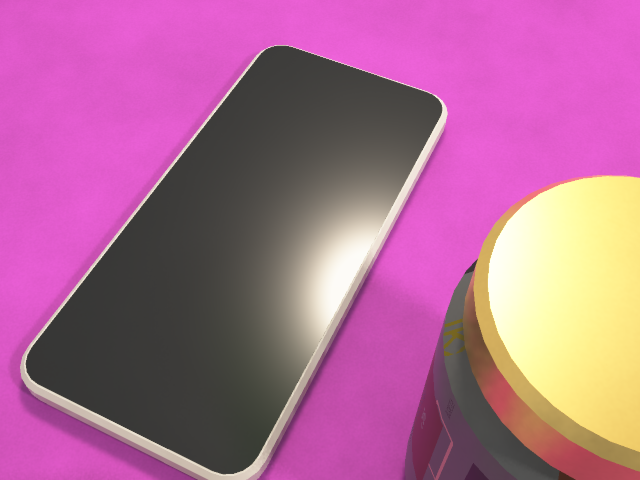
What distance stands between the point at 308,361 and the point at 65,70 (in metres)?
0.157

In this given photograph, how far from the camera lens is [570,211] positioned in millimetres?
135

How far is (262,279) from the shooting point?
8.98 inches

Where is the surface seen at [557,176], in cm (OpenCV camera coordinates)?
(8.2, -2.2, 26.4)

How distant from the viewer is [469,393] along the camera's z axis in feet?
0.440

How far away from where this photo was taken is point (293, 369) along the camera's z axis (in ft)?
0.693

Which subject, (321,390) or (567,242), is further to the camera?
(321,390)

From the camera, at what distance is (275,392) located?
207 mm

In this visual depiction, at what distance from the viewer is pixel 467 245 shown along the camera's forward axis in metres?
0.246

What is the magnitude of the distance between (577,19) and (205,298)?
19.7 cm

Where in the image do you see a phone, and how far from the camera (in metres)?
[239,266], 0.231 metres

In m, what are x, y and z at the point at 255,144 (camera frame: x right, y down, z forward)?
(-0.022, -0.032, 0.259)

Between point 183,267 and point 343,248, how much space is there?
0.049 m

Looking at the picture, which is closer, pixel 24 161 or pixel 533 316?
pixel 533 316

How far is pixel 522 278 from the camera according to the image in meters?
0.127

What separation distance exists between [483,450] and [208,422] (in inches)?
3.61

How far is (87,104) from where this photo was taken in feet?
0.921
